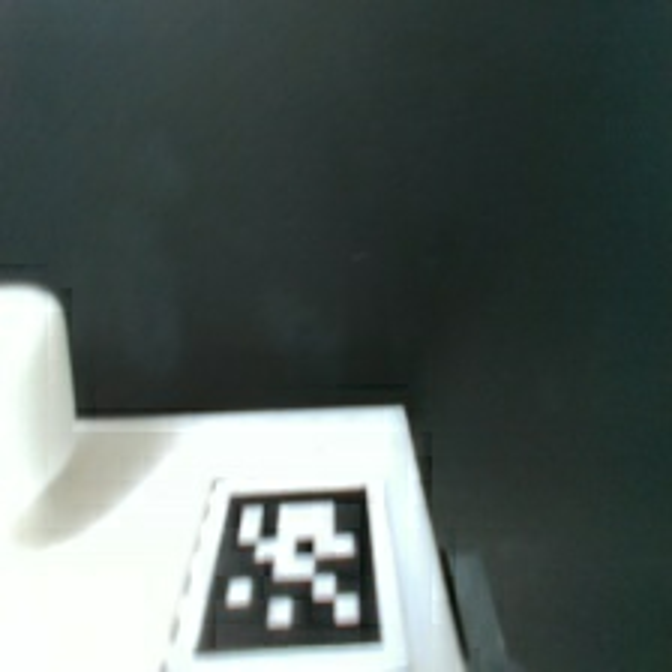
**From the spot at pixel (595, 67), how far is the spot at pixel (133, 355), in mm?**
98

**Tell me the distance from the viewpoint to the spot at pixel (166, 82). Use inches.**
3.5

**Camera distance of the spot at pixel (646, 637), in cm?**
11.3

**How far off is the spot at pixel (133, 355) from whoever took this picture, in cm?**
9.7

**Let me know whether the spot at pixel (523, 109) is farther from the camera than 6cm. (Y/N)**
Y.

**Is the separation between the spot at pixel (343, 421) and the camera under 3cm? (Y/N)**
N.

